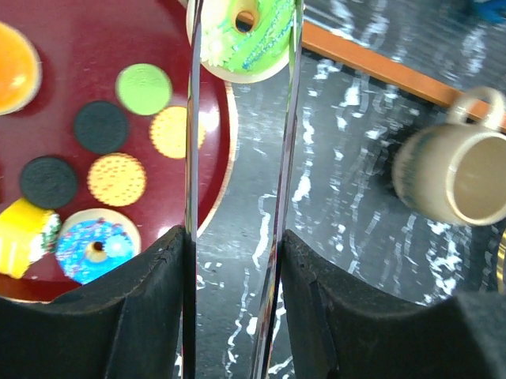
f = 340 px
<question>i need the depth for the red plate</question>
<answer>28.7 centimetres</answer>
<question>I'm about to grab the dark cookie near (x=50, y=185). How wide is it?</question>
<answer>4.5 centimetres</answer>
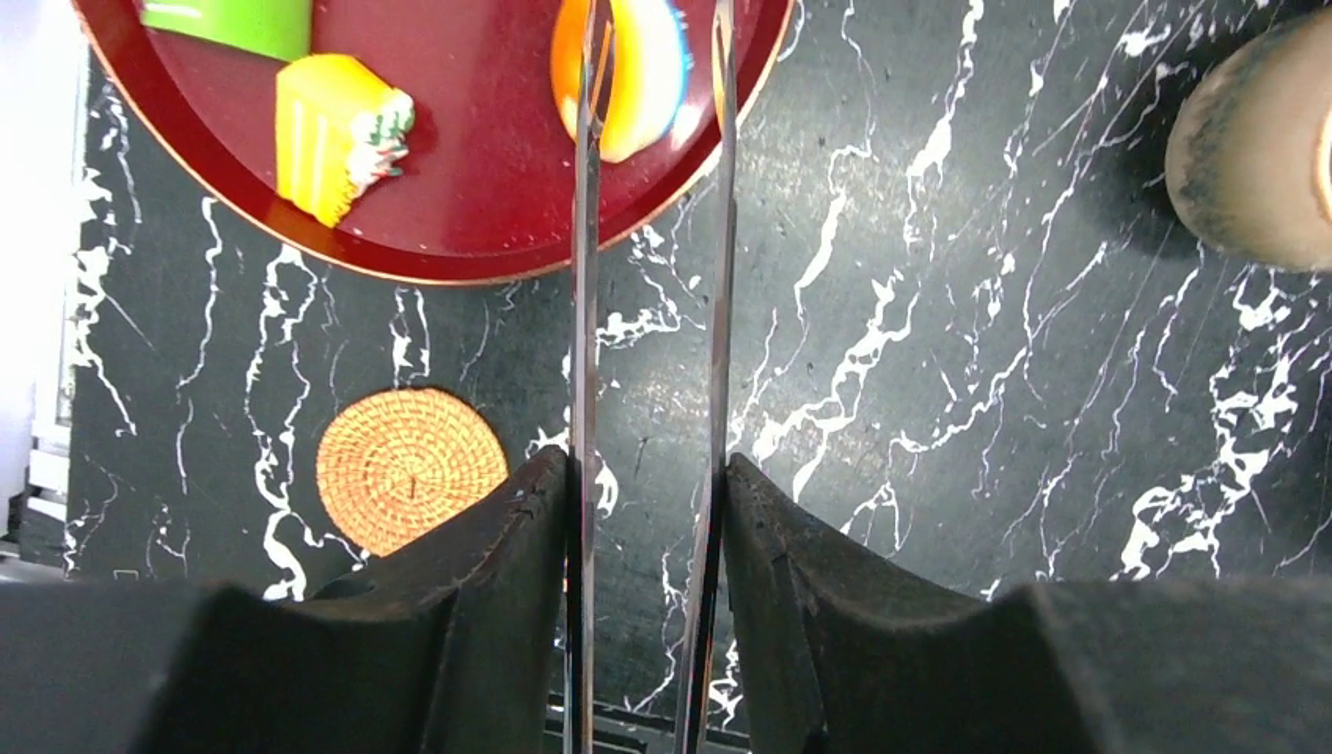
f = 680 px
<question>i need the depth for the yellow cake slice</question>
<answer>26.6 centimetres</answer>
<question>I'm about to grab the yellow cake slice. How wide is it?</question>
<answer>5.1 centimetres</answer>
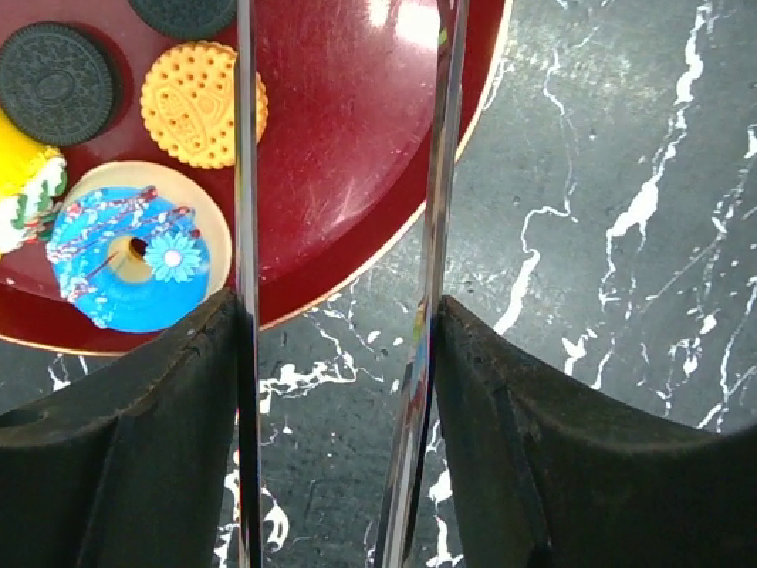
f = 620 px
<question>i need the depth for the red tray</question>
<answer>23.2 centimetres</answer>
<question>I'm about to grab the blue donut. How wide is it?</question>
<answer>6.1 centimetres</answer>
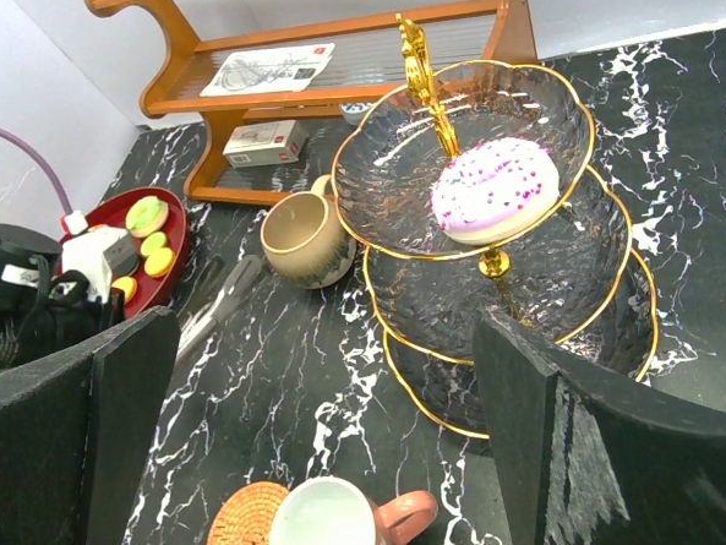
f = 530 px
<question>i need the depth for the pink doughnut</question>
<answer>26.9 centimetres</answer>
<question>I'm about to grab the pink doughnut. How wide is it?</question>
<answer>6.5 centimetres</answer>
